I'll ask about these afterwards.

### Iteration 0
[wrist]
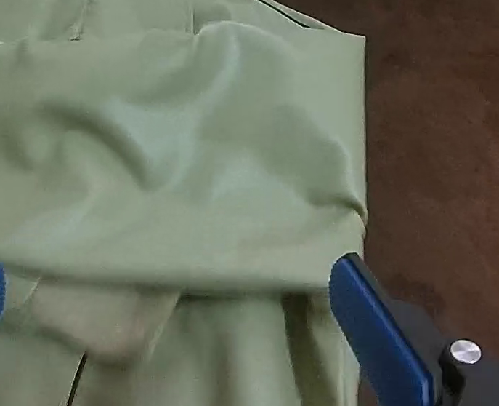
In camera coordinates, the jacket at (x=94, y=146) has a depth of 239 mm.
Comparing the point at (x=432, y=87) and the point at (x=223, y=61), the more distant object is the point at (x=432, y=87).
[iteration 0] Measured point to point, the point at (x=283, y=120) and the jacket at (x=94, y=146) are 111 mm apart.
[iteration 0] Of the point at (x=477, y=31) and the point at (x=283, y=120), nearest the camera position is the point at (x=283, y=120).

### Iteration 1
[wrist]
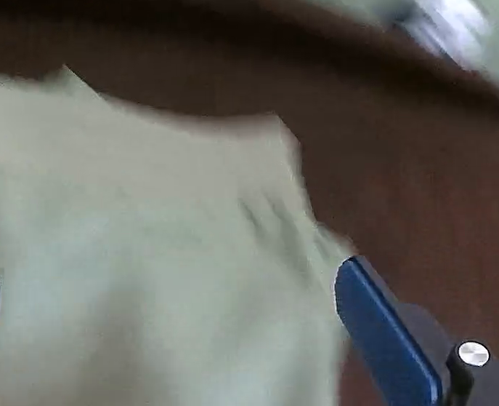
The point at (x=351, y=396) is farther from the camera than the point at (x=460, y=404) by 186 mm.
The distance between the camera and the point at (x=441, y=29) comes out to 301 mm.

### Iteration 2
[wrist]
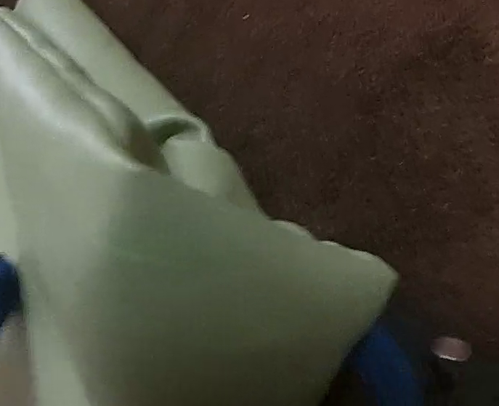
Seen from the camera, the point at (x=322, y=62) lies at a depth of 119 mm.
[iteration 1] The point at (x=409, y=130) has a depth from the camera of 347 mm.

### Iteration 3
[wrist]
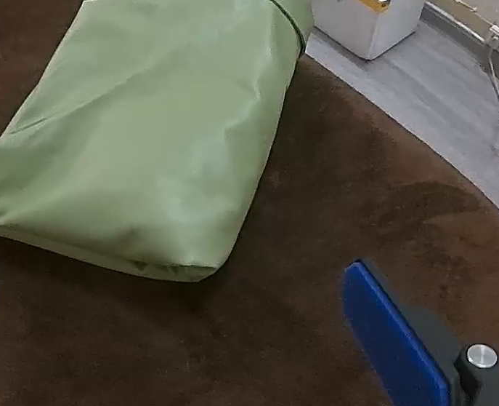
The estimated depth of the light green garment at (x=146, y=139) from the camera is 381 mm.
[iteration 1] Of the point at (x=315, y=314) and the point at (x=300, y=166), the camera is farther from the point at (x=300, y=166).
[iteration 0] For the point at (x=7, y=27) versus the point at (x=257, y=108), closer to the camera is the point at (x=257, y=108).
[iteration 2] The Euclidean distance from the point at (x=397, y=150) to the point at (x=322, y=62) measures 33 mm.
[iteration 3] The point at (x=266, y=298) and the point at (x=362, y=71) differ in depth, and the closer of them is the point at (x=266, y=298).
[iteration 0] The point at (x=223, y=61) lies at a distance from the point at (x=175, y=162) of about 71 mm.
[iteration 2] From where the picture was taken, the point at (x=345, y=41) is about 115 mm away.
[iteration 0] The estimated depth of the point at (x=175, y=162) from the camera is 245 mm.
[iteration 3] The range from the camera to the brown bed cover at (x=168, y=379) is 350 mm.
